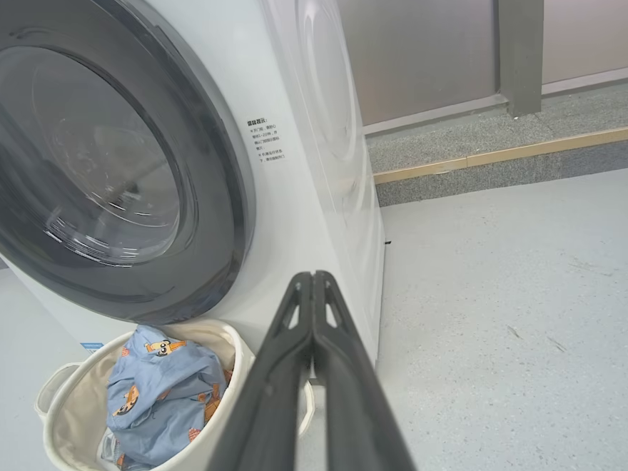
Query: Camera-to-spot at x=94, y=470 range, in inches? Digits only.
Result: 18.1
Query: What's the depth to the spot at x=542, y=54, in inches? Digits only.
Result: 40.7
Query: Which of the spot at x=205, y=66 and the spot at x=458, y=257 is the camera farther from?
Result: spot at x=458, y=257
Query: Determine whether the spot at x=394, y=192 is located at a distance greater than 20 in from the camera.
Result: yep
